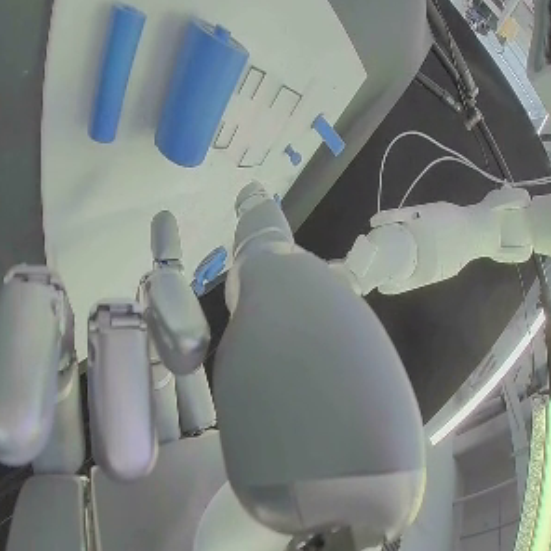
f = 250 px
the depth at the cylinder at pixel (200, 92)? about 10.8cm
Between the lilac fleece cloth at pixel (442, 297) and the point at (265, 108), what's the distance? not in frame
